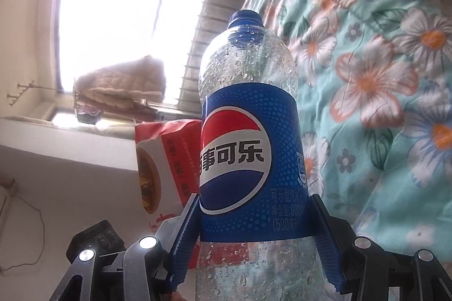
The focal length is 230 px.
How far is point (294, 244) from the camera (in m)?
0.095
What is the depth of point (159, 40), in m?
2.119
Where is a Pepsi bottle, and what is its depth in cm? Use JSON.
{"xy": [261, 288], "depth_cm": 8.4}
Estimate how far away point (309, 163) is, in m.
0.261
